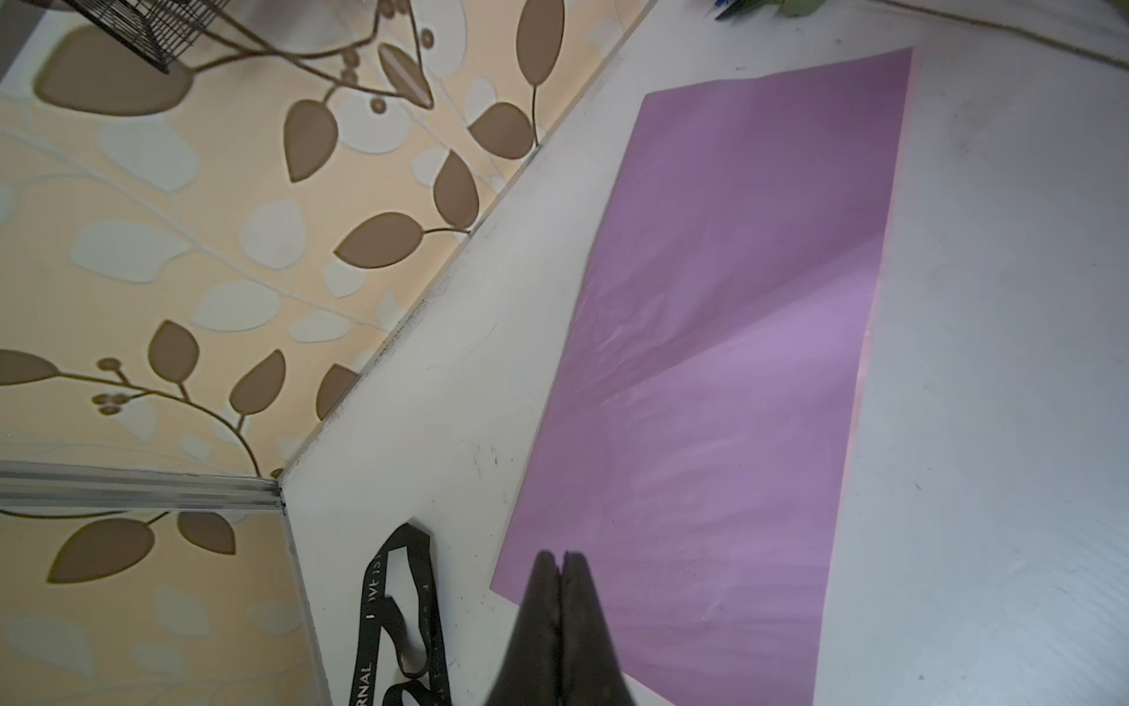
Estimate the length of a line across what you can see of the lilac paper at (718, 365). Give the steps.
Physical size ≈ 26.1 cm
Edges: (567, 342), (855, 387)
Apparent size = √((855 - 567)² + (387 - 342)²) = 291 px
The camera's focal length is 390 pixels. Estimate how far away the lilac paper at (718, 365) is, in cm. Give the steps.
Depth = focal length × physical size / apparent size = 390 × 26.1 / 291 = 35.0 cm
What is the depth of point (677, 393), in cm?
36.5
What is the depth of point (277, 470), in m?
0.656
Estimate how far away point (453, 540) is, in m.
0.434
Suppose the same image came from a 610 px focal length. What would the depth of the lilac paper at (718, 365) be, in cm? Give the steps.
Depth = focal length × physical size / apparent size = 610 × 26.1 / 291 = 54.7 cm
